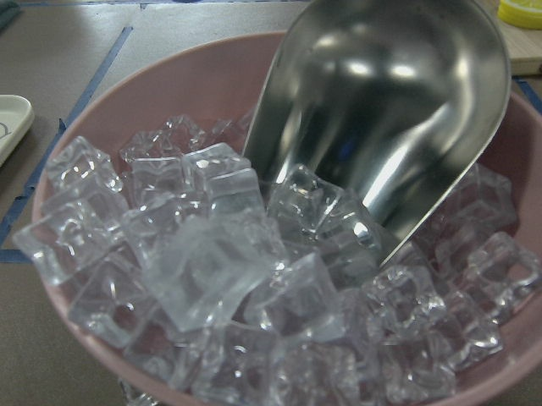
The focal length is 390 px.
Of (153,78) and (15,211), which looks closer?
(153,78)

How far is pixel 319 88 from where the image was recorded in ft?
0.597

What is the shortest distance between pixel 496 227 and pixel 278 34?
151mm

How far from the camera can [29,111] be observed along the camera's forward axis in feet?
1.070

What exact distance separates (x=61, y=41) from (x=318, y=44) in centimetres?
38.4

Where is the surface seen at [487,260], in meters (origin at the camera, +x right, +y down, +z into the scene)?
(0.081, 0.021, 0.148)

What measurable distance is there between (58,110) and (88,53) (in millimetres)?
105

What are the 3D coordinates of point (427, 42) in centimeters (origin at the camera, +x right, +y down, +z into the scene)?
(6.7, -7.0, 16.9)

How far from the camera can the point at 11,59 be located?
0.419m

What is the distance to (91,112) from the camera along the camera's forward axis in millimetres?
176

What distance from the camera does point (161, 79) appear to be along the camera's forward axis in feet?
0.674

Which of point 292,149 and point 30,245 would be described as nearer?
point 30,245

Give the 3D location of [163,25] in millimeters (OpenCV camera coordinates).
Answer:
(-126, -211, 461)

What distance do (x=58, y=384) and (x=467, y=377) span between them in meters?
0.183

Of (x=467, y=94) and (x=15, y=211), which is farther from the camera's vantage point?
(x=15, y=211)

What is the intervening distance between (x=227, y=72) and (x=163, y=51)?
0.231 m

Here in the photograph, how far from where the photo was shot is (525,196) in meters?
0.166

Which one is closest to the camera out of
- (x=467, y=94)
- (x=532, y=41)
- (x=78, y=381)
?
(x=467, y=94)

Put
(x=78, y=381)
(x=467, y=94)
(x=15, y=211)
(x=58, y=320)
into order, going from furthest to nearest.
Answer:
(x=15, y=211) > (x=58, y=320) > (x=78, y=381) > (x=467, y=94)

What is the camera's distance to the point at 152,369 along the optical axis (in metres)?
0.097

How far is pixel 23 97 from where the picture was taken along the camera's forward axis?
0.338 m

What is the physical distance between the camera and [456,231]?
0.562 ft

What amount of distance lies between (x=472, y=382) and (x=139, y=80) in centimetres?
18.7
